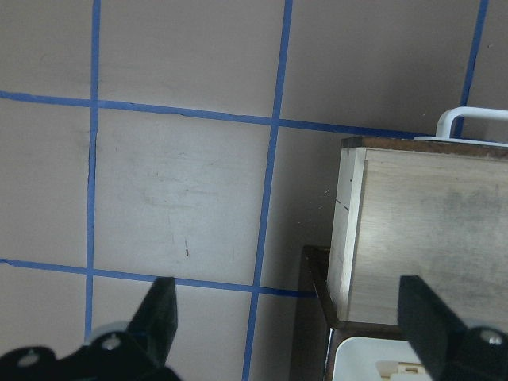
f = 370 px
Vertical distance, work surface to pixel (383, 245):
0.127 metres.
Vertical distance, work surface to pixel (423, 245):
0.127 metres.
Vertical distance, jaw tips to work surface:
0.346 metres.
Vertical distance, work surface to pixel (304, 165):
0.000 metres.
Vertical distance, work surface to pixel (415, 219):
0.125 metres.
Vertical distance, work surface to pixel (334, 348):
0.211 metres.
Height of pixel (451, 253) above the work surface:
0.127 metres.
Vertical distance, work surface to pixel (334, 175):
0.000 metres.
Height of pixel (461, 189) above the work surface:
0.122 metres.
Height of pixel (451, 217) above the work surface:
0.124 metres.
